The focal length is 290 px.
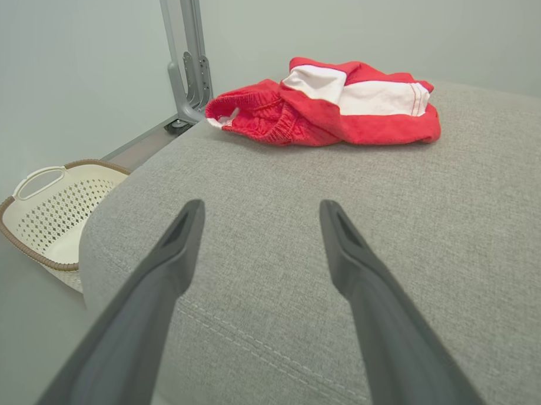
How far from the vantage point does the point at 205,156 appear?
0.975 feet

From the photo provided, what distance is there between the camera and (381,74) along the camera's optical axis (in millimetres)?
322

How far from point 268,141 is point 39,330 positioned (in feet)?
1.807

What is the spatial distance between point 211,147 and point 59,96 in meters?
0.532

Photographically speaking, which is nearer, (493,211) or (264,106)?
(493,211)

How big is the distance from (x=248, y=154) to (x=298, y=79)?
8.8 centimetres

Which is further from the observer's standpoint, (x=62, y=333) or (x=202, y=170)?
(x=62, y=333)

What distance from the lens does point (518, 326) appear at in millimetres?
175

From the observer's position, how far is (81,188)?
2.156ft

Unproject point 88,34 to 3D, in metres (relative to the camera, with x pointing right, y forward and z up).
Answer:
(-0.416, 0.612, 0.387)

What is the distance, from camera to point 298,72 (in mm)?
276

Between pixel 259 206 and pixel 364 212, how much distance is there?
0.084 meters

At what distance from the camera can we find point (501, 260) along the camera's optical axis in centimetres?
20.1

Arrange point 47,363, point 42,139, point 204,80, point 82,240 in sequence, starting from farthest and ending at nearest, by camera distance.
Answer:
point 204,80 → point 42,139 → point 47,363 → point 82,240

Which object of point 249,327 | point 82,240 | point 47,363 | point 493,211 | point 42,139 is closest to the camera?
point 249,327

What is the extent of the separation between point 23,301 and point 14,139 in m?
0.332

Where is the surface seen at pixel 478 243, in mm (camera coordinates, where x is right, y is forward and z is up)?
(149, 211, -29)

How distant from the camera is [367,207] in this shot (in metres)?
0.237

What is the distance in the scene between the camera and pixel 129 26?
0.695 m

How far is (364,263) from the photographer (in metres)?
0.078

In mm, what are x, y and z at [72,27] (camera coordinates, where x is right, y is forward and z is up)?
(-432, 578, 385)

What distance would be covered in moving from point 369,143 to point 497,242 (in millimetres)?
129
